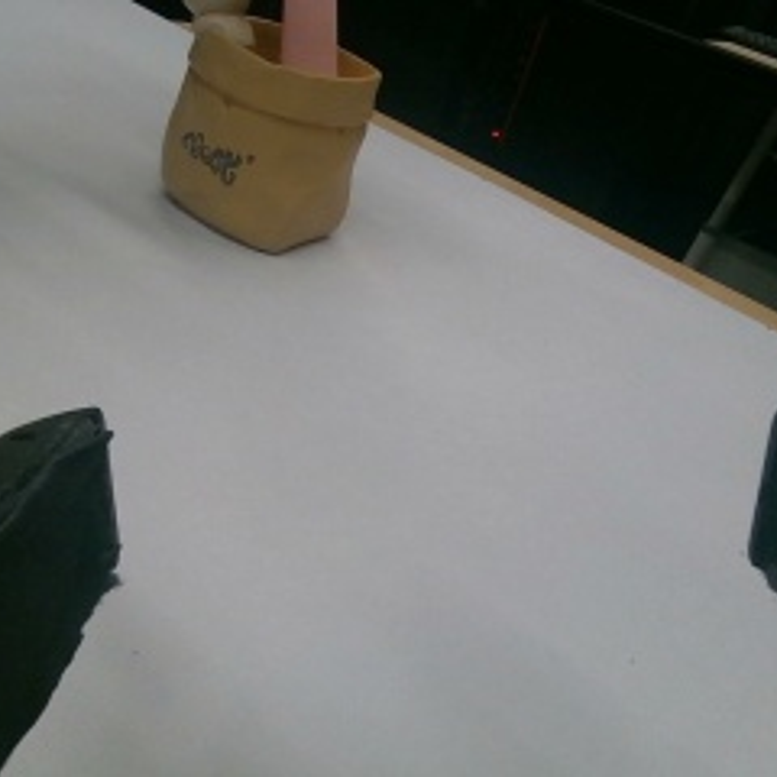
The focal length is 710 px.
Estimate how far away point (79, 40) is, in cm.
48.3
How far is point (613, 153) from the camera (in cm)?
164.2
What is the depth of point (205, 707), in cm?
14.3
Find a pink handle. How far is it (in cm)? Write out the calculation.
Position in the image: (309, 37)
Endpoints: (283, 38), (335, 38)
Size in the image = 335 - 283 = 52 px
True size ≈ 2.1 cm
Depth = focal length · true size / size in the image = 710 · 2.1 / 52 = 28.7 cm
